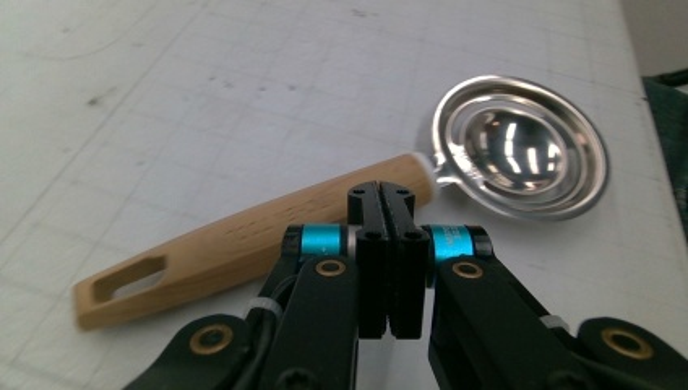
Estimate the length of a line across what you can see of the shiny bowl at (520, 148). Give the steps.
Actual size ≈ 7.3 cm
Edge pixels: (437, 109), (602, 189)
Size in the image = √((602 − 437)² + (189 − 109)²) = 183 px
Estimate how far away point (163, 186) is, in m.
0.14
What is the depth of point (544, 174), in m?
0.15
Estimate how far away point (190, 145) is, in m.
0.15
